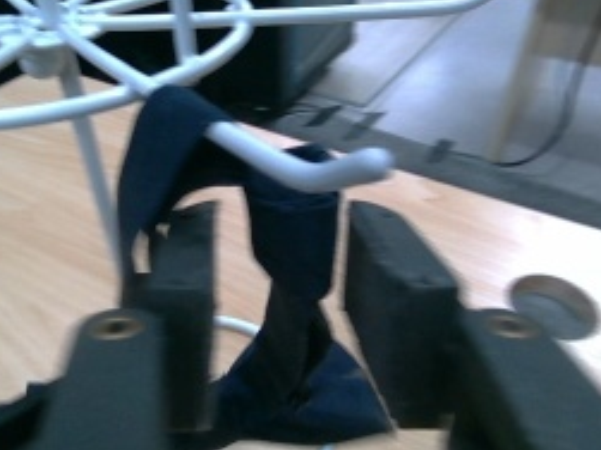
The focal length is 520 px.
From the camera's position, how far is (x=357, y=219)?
0.09m

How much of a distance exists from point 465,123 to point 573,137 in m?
0.30

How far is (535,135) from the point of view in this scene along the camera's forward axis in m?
1.66

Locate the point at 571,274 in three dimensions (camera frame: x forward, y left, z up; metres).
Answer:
(0.343, -0.166, -0.030)

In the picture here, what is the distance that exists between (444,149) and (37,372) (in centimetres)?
148.4

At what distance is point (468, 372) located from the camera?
2.79 inches

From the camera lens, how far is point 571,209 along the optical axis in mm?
1412

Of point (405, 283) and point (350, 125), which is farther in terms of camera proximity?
point (350, 125)

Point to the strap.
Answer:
(290, 257)

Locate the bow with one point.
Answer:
(298, 396)

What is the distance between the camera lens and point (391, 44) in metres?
2.16

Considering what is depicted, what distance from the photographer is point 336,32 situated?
1.92 m

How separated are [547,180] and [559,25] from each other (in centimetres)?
42.2

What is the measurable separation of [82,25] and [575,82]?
4.702 feet

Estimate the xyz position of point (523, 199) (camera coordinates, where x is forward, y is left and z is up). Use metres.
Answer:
(1.438, -0.578, 0.067)

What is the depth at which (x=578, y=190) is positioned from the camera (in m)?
1.47

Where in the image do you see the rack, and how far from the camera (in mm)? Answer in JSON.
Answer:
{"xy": [46, 41], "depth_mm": 114}

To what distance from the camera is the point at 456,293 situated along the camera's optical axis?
76 millimetres

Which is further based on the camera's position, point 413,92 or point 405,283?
point 413,92

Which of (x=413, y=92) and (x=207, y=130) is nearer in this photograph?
(x=207, y=130)
